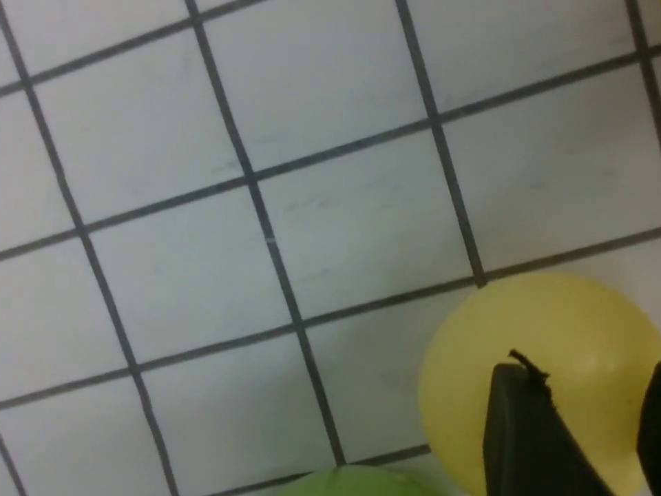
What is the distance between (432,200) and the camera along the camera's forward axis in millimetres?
152

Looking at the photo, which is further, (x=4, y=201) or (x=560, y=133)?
(x=4, y=201)

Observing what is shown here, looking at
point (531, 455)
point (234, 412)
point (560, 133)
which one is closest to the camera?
point (531, 455)

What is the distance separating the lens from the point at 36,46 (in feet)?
0.531

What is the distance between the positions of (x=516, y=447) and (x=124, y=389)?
0.395ft

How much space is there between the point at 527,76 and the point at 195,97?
0.265ft

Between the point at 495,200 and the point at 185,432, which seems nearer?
the point at 495,200

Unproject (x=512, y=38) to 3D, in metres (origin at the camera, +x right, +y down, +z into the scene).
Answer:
(0.042, -0.049, 0.144)

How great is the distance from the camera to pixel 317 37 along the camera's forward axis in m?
0.151

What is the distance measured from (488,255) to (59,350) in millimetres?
119

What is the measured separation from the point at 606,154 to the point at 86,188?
5.14 inches

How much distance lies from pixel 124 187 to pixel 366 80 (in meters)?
0.069

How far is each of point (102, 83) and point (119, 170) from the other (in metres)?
0.022

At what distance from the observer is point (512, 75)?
14.5 centimetres

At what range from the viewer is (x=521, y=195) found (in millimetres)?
149

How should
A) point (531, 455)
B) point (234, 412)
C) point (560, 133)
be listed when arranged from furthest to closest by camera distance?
point (234, 412), point (560, 133), point (531, 455)

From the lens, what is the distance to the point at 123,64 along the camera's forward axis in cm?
15.9

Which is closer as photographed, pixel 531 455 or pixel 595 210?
pixel 531 455

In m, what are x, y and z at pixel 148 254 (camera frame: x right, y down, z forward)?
(-0.048, 0.002, 0.166)

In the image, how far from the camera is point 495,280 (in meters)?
0.153

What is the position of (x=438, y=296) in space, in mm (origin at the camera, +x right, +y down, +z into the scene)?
(27, 12, 156)

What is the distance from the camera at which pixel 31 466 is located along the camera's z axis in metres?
0.183

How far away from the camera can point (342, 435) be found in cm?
16.6
